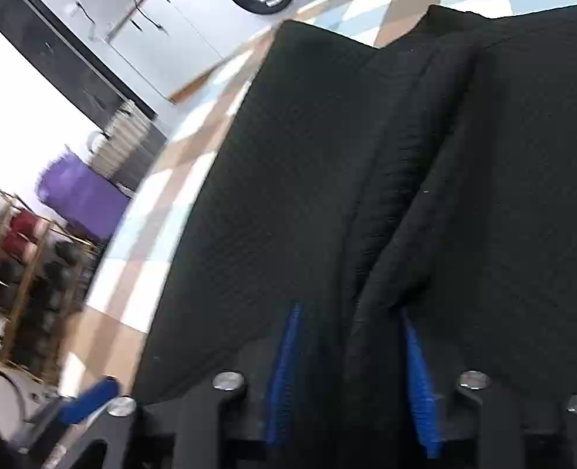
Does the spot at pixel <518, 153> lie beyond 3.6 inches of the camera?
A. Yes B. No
A
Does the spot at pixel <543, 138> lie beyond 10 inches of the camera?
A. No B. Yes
A
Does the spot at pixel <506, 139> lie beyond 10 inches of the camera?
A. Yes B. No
B
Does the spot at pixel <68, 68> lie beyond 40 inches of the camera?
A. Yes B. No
A
